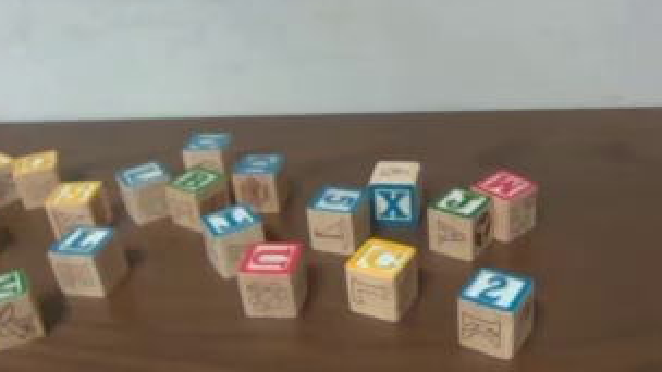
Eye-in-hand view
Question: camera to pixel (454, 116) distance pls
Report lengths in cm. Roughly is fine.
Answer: 60 cm

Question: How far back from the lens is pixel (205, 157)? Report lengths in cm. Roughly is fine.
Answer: 52 cm

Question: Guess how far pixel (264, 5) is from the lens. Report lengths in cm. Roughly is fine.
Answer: 60 cm

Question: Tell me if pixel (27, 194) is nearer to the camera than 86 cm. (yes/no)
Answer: Yes

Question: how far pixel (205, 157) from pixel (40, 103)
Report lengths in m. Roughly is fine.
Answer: 0.25 m

